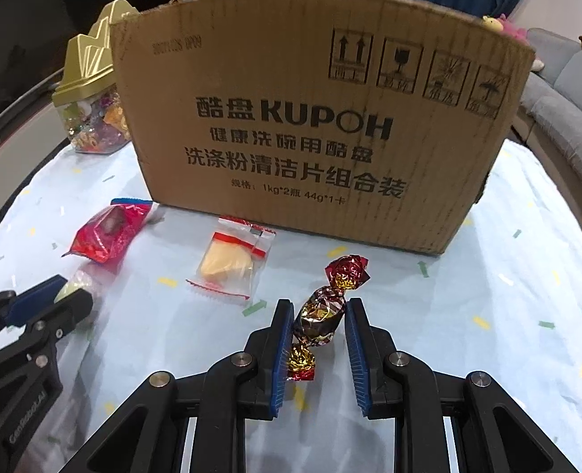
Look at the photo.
**Question:** What's the depth to the spot at pixel (x=316, y=247)? Report lengths in cm.
**Answer:** about 18.8 centimeters

**Question:** Can you tell how far the spot at pixel (x=99, y=192) is from the camera? Report lengths in cm.
**Answer:** about 23.4 centimeters

**Question:** Along the viewing direction, how far away is the spot at pixel (x=467, y=106)? Report lengths in cm.
**Answer:** about 9.6 centimeters

**Question:** Give the depth of the spot at pixel (x=429, y=224) relative to the camera. Report lengths in cm.
**Answer:** about 15.5 centimeters

**Question:** Ranking the spot at pixel (x=337, y=348) and the spot at pixel (x=159, y=188) by distance from the camera, which comes out farther?
**Answer:** the spot at pixel (x=159, y=188)

**Question:** Can you tell how far the spot at pixel (x=320, y=195) is from the camera? Report lengths in cm.
**Answer:** about 16.2 centimeters

